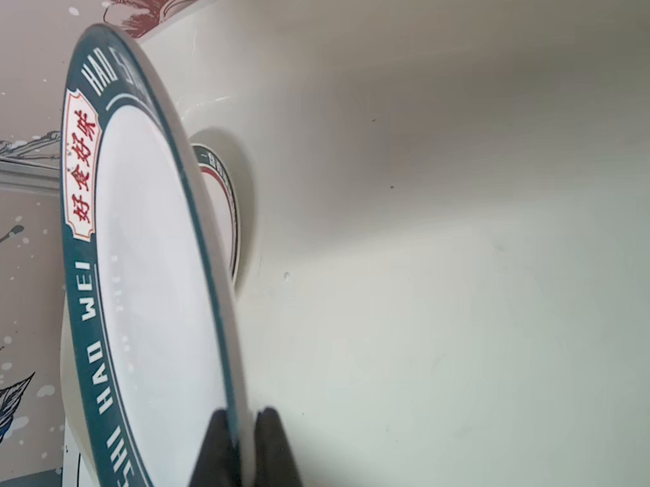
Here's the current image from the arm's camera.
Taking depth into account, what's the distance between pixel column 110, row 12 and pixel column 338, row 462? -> approx 43.3 centimeters
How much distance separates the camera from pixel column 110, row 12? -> 39.9 centimeters, roughly.
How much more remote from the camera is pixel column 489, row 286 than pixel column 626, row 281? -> It's 3.3 centimeters farther away.
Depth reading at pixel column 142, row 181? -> I'd say 15.4 centimeters.
